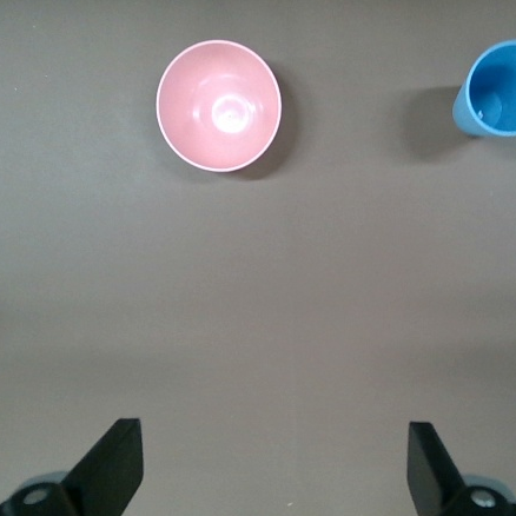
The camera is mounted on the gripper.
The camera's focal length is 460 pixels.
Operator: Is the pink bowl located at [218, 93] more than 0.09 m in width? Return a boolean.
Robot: True
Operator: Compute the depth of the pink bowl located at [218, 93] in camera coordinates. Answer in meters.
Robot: It's 0.521 m away.
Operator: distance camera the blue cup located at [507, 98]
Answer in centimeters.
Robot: About 49.5 cm.
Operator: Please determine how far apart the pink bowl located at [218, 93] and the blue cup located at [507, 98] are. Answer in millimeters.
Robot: They're about 321 mm apart.
